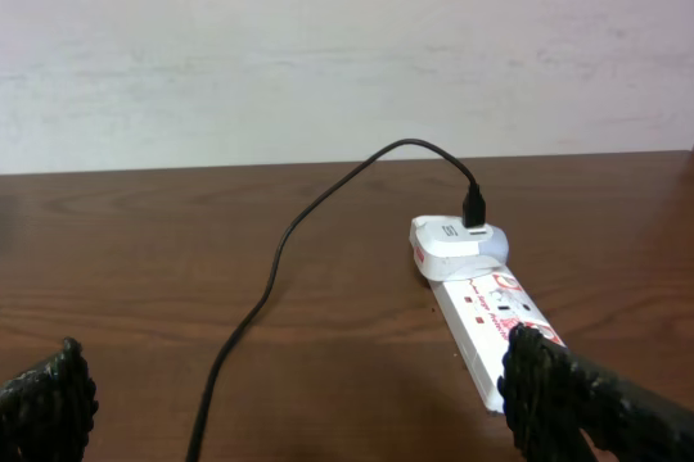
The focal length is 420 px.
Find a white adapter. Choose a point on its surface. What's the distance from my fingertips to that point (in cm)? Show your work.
Where the fingertips would meet: pixel (285, 382), depth ≈ 9.5 cm
White adapter: pixel (460, 256), depth ≈ 32.0 cm
Ahead = object depth - fingertip depth = 32.0 - 9.5 = 22.5 cm
Right of the fingertips ≈ 13.4 cm
Down from the fingertips ≈ -1.4 cm
Total distance = sqrt(ahead^2 + right^2 + down^2) = sqrt(22.5^2 + 13.4^2 + (-1.4)^2) = 26.2 cm
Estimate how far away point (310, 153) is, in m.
0.61
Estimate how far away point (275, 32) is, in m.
0.53
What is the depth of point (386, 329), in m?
0.33
